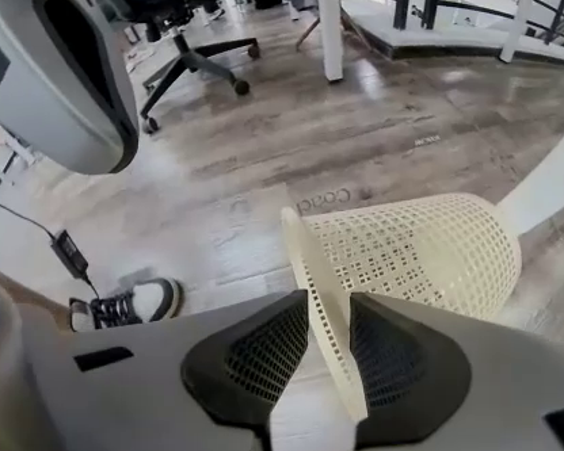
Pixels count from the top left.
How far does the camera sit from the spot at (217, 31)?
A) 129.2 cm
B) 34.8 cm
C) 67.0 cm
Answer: A
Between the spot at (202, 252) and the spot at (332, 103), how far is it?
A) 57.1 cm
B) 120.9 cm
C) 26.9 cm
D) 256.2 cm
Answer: A
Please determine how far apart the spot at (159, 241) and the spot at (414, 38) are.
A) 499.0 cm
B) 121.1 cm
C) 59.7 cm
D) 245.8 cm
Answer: B
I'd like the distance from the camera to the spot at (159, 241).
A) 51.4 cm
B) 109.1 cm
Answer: A
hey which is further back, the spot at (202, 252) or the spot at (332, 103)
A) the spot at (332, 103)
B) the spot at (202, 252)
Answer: A
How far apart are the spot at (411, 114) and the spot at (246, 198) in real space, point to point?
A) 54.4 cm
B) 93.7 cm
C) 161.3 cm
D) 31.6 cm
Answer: A
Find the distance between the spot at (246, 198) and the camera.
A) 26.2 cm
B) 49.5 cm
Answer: B
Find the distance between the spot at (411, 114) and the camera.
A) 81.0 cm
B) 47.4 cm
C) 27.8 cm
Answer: B
